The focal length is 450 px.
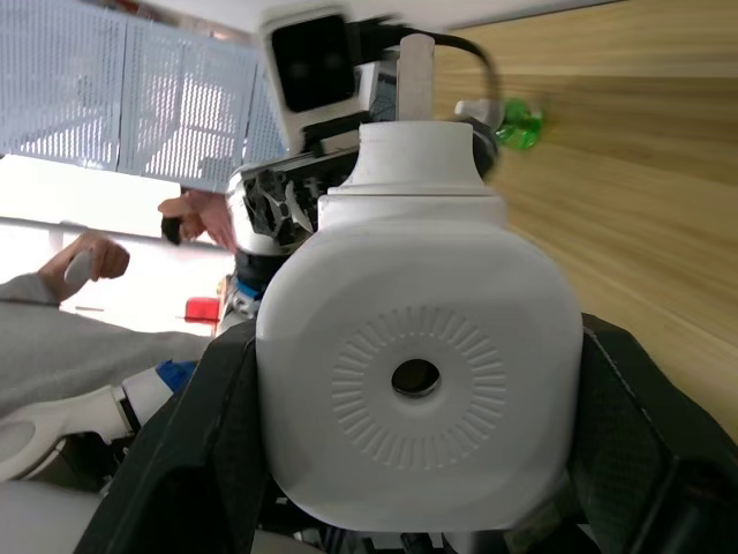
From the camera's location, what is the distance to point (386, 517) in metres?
0.083

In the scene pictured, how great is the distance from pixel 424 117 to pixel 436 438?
6.1cm

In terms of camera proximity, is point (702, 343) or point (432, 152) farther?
point (702, 343)

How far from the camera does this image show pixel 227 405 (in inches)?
2.60

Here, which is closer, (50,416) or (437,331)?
(437,331)

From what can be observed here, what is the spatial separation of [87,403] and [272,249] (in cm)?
18.9

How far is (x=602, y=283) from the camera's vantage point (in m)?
0.322

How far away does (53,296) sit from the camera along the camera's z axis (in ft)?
2.745

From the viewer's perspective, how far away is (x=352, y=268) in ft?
0.240

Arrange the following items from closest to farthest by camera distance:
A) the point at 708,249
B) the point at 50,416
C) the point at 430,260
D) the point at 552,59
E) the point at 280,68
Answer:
1. the point at 430,260
2. the point at 280,68
3. the point at 708,249
4. the point at 50,416
5. the point at 552,59

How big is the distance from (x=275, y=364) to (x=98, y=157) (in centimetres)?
160.6

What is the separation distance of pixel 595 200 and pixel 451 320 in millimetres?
313

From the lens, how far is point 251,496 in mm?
74

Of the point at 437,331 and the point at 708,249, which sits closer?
the point at 437,331

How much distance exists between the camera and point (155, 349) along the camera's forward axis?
0.784 m

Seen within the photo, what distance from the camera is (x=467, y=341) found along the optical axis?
0.076 meters

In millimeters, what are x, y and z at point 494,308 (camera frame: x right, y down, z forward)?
(20, 5, 74)

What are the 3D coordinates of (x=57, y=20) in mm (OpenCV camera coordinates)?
(-849, -711, 1204)

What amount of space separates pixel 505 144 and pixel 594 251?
144mm

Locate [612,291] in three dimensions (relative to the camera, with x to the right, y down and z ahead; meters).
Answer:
(0.170, 0.007, 0.313)

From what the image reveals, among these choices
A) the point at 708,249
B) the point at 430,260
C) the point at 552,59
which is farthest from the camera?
the point at 552,59

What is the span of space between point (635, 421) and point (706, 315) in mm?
245

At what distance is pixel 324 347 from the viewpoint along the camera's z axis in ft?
0.247
